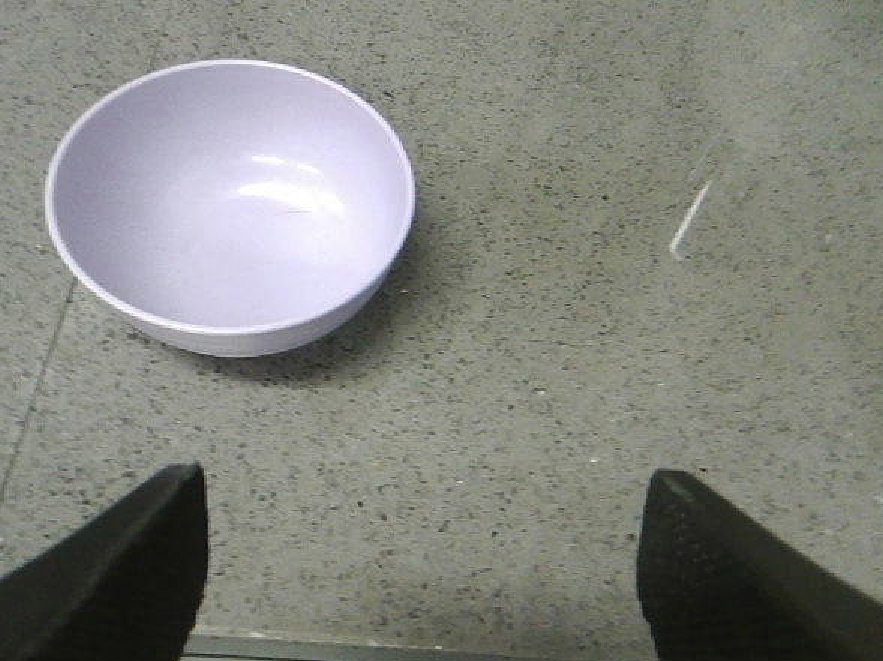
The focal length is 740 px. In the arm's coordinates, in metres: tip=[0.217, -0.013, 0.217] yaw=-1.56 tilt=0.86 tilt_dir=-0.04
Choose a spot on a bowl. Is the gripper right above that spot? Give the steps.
Bowl: pixel (230, 198)
Spot straight below the gripper: (386, 635)
Gap right in the picture ≈ -0.076 m
Gap up in the picture ≈ 0.176 m
Picture right, in the arm's axes = (cos(yaw), sin(yaw)) = (cos(-1.56), sin(-1.56)) = (0.011, -1.000)
Picture up, in the arm's axes = (-sin(yaw), cos(yaw)) = (1.000, 0.011)
Move = gap right · picture right + gap up · picture up = -0.076 · (0.011, -1.000) + 0.176 · (1.000, 0.011) = (0.175, 0.078) m
Goal = tip + move = (0.217, -0.013) + (0.175, 0.078) = (0.392, 0.065) m
Distance to move = √(0.175² + 0.078²) = 0.192 m
Lined up (within 0.02 m)? 0.192 ≥ 0.02, so no
